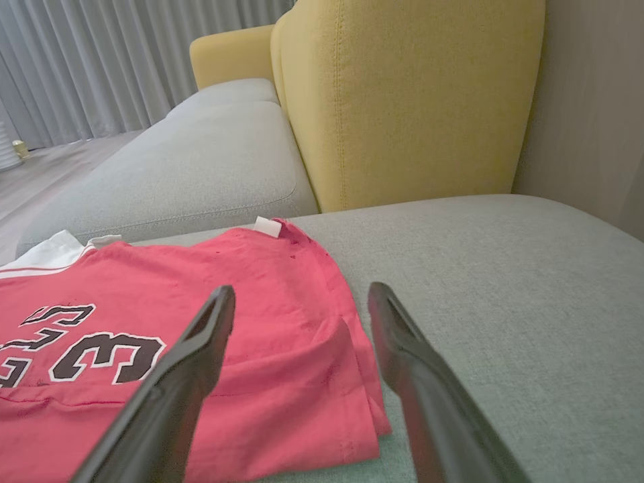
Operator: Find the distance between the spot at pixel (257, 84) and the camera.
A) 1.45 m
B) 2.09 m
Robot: B
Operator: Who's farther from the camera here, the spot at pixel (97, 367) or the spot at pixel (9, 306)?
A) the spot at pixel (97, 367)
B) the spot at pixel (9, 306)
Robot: B
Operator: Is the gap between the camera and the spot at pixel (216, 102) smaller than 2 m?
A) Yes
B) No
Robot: A
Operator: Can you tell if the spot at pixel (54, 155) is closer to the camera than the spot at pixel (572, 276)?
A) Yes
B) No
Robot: B
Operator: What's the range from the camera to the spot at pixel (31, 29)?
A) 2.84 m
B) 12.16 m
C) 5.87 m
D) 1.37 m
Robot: A
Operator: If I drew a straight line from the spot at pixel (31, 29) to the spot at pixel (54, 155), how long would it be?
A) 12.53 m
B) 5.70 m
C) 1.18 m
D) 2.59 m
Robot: C
